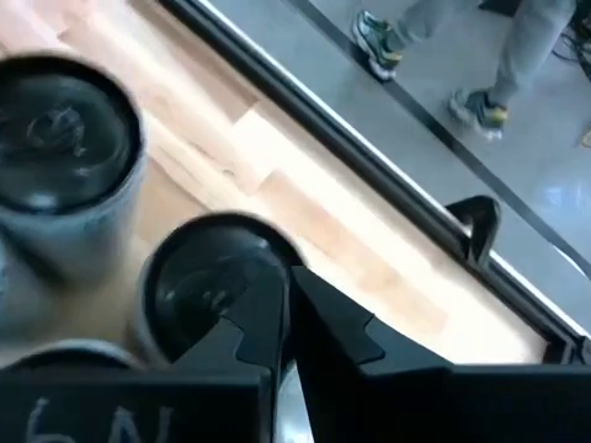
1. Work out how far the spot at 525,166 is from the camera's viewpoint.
about 74.4 inches
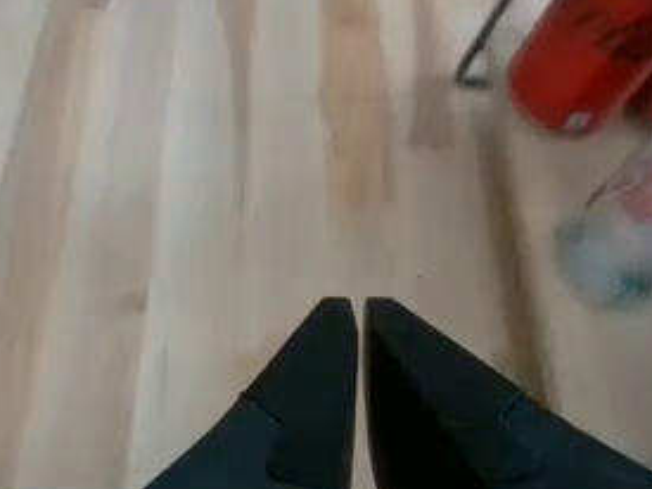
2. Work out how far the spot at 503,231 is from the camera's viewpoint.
about 17.9 inches
